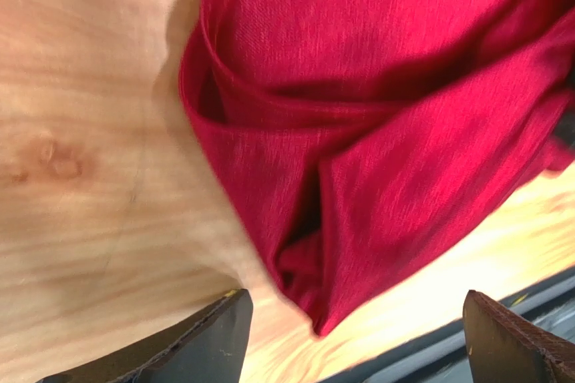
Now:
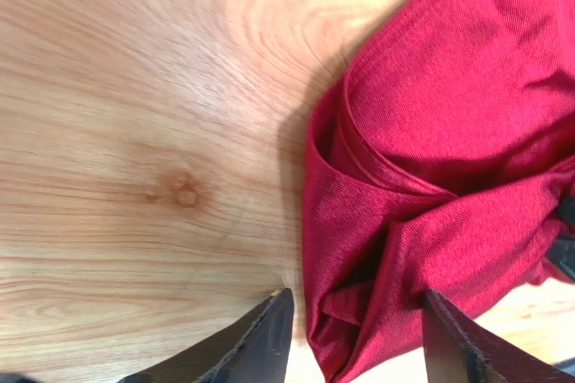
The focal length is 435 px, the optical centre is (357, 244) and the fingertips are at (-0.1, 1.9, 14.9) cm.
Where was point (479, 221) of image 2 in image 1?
[444, 125]
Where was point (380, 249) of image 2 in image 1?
[318, 192]
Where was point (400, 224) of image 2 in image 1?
[329, 160]
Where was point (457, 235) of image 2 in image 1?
[416, 149]
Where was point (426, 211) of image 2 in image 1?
[363, 135]
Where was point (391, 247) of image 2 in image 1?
[327, 188]
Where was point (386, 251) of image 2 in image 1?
[323, 193]
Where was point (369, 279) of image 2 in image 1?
[319, 226]
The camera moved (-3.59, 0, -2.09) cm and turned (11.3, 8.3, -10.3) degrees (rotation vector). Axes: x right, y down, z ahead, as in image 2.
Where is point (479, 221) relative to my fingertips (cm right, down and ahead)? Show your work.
Same point in image 1: (444, 125)
Lens distortion: small
Without the rotation = (444, 125) rotated by (-11.3, -8.3, 10.3) degrees = (390, 226)
Disparity in x = 390 - 479 = -89 px
Pixels from centre = 390 - 357 = 33 px
Depth = (focal length * move right - pixels from centre * move ahead) / disparity = (435 * (-3.59) - 33 * (-2.09)) / (-89) = (-1561.65 - (-68.97)) / (-89) = -1492.68 / (-89) = 16.8 cm
Right of the camera = (x - centre x) * depth / focal length = (479 - 357) * 16.8 / 435 = 4.7 cm
Down from the camera = (y - centre y) * depth / focal length = (221 - 244) * 16.8 / 435 = -0.9 cm
Offset = (right, down, depth) - fingertips = (4.7, -0.9, 16.8) - (-0.1, 1.9, 14.9) = (4.8, -2.8, 1.9) cm
Between the fingers? no
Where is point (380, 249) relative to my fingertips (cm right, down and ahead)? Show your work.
Same point in image 1: (318, 192)
Lens distortion: small
Without the rotation = (318, 192) rotated by (-11.3, -8.3, 10.3) degrees = (256, 266)
Disparity in x = 256 - 380 = -124 px
Pixels from centre = 256 - 357 = -101 px
Depth = (focal length * move right - pixels from centre * move ahead) / disparity = (435 * (-3.59) - (-101) * (-2.09)) / (-124) = (-1561.65 - 211.09) / (-124) = -1772.74 / (-124) = 14.3 cm
Right of the camera = (x - centre x) * depth / focal length = (380 - 357) * 14.3 / 435 = 0.8 cm
Down from the camera = (y - centre y) * depth / focal length = (249 - 244) * 14.3 / 435 = 0.2 cm
Offset = (right, down, depth) - fingertips = (0.8, 0.2, 14.3) - (-0.1, 1.9, 14.9) = (0.9, -1.7, -0.6) cm
Between the fingers? maybe
